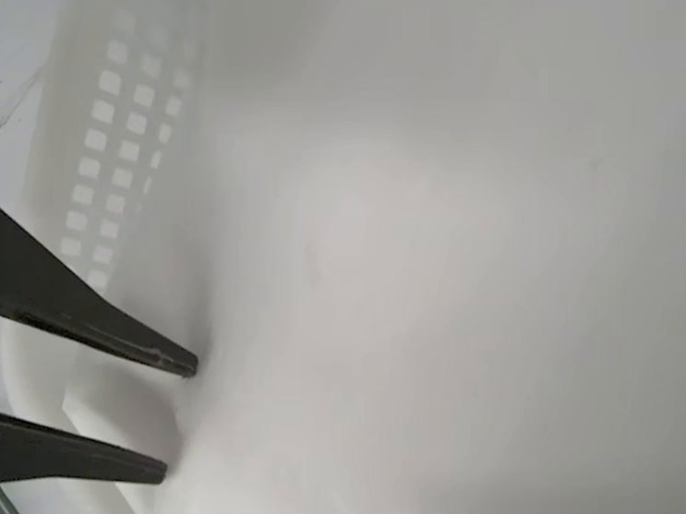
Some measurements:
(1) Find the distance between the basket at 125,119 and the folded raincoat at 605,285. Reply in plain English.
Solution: Approximately 6.5 inches.
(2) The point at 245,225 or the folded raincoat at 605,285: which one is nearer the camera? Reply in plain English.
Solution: The folded raincoat at 605,285 is closer to the camera.
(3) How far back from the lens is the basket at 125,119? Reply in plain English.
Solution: The basket at 125,119 sits about 8.9 inches away.
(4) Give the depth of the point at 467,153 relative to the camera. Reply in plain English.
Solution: I'd estimate 6.0 inches.
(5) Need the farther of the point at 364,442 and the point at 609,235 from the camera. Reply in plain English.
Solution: The point at 364,442.
